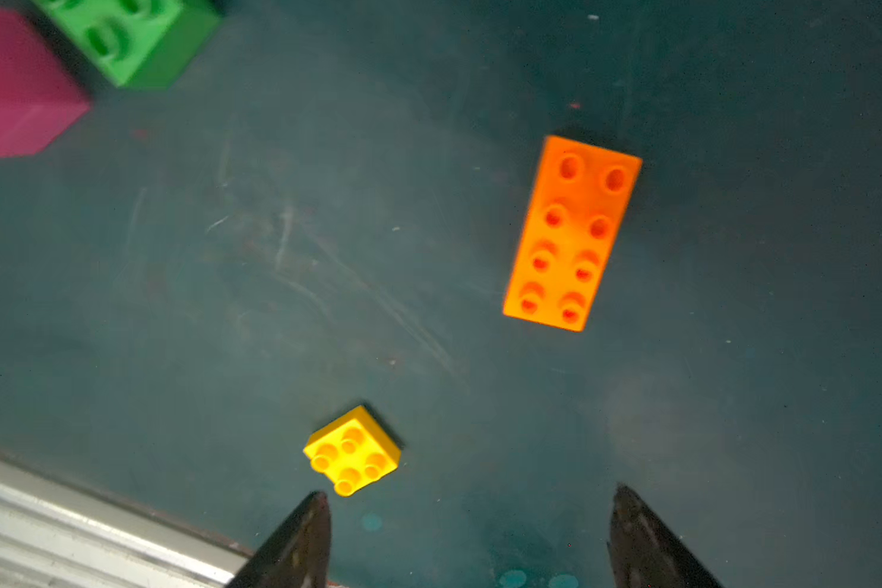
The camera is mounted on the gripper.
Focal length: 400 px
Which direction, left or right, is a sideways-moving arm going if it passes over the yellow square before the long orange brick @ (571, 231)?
right
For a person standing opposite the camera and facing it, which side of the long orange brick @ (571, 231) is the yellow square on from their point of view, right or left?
right
